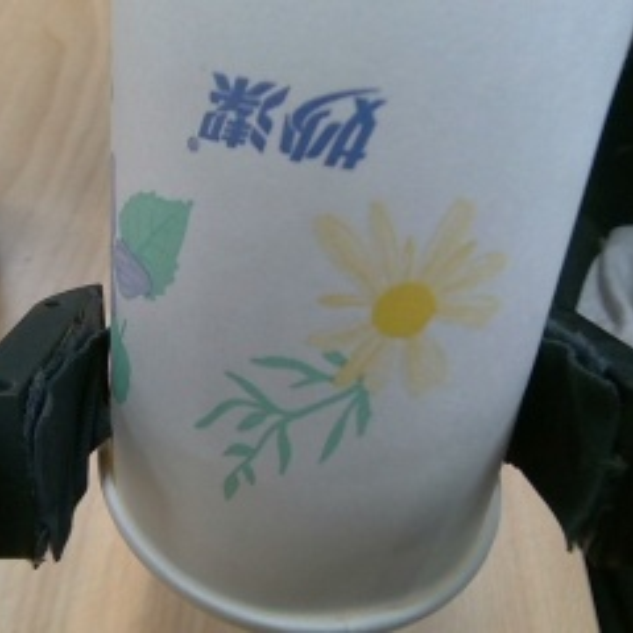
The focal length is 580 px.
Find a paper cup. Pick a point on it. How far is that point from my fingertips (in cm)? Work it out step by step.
Where the fingertips would meet: at (283, 354), depth ≈ 11.4 cm
Paper cup: at (357, 138), depth ≈ 5.6 cm
Forward = object depth - fingertip depth = 5.6 - 11.4 = -5.8 cm
Right of the fingertips ≈ 0.2 cm
Down from the fingertips ≈ -2.5 cm
Straight-line distance = sqrt(forward^2 + right^2 + down^2) = sqrt((-5.8)^2 + 0.2^2 + (-2.5)^2) = 6.3 cm
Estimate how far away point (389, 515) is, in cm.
7.6
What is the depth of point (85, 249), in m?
0.230
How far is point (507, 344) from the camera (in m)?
0.071
